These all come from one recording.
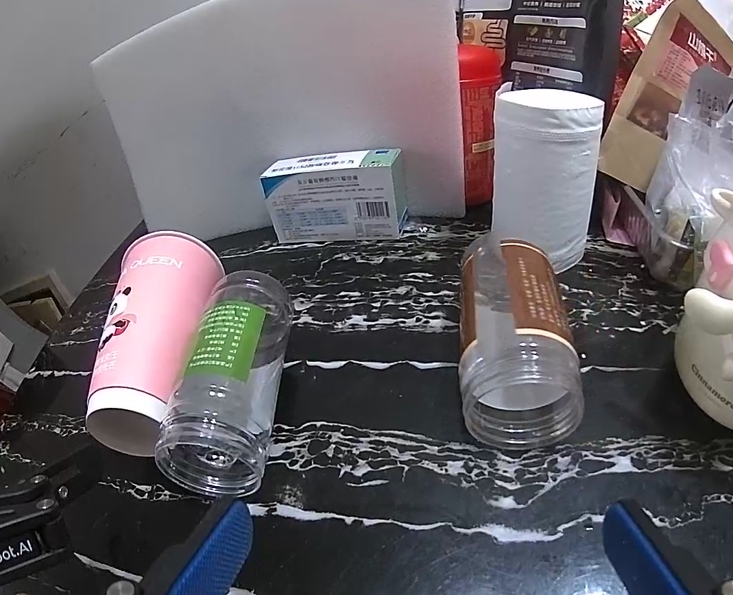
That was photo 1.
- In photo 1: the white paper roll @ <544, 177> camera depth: 10in
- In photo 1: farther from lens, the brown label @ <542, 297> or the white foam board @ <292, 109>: The white foam board
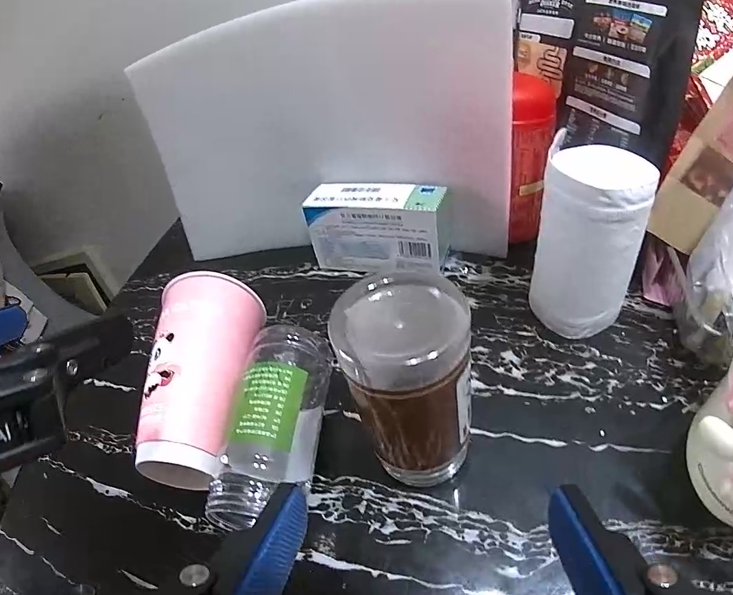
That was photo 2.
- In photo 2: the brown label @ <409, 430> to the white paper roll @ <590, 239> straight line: 7in
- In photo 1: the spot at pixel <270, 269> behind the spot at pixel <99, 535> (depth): 7in
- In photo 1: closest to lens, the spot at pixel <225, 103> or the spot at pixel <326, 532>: The spot at pixel <326, 532>
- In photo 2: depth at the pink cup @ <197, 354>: 10in
